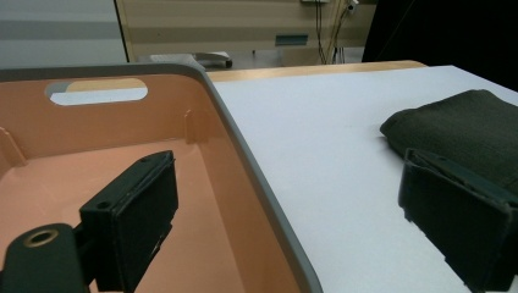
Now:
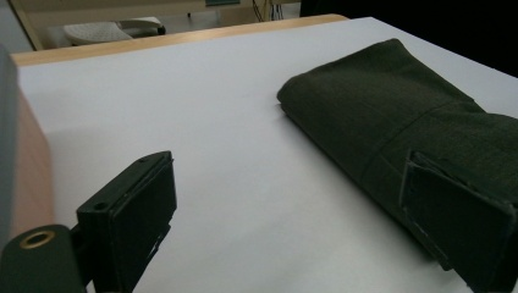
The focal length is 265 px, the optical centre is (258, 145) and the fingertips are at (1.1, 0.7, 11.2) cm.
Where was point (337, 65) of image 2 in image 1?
[444, 105]
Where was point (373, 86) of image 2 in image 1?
[484, 128]
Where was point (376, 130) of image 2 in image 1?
[500, 168]
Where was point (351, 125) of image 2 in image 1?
[471, 161]
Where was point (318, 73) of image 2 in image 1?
[425, 111]
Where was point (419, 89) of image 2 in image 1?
out of view
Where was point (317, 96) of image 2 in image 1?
[430, 132]
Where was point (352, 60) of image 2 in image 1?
[457, 102]
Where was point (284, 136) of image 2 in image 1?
[390, 165]
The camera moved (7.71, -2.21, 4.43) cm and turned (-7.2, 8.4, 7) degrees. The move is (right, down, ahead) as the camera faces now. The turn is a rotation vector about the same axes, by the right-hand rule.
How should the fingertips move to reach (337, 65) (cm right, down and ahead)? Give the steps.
Match in image 1: (444, 105)
Lens distortion: small
Without the rotation = (444, 105) rotated by (7.2, -8.4, -7) degrees = (388, 56)
Shift in x = 388 - 337 = 51 px
Pixels from centre = 388 - 258 = 130 px
Depth = (focal length * move right - pixels from centre * move ahead) / shift = (265 * 7.71 - 130 * 4.43) / 51 = (2043.15 - 575.9) / 51 = 1467.25 / 51 = 28.8 cm
Right of the camera = (x - centre x) * depth / focal length = (337 - 258) * 28.8 / 265 = 8.6 cm
Down from the camera = (y - centre y) * depth / focal length = (65 - 145) * 28.8 / 265 = -8.7 cm
From the fingertips = (right, down, depth) - fingertips = (8.6, -8.7, 28.8) - (1.1, 0.7, 11.2) = (7.5, -9.4, 17.6) cm
If I closed now, would that point be between the fingertips? no
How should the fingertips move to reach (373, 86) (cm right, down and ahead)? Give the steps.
Match in image 1: (484, 128)
Lens distortion: small
Without the rotation = (484, 128) rotated by (7.2, -8.4, -7) degrees = (423, 75)
Shift in x = 423 - 373 = 50 px
Pixels from centre = 423 - 258 = 165 px
Depth = (focal length * move right - pixels from centre * move ahead) / shift = (265 * 7.71 - 165 * 4.43) / 50 = (2043.15 - 730.95) / 50 = 1312.2 / 50 = 26.2 cm
Right of the camera ≈ 11.4 cm
Down from the camera ≈ -6.0 cm
From the fingertips = (right, down, depth) - fingertips = (11.4, -6.0, 26.2) - (1.1, 0.7, 11.2) = (10.3, -6.7, 15.0) cm
If I closed now, would that point be between the fingertips? no
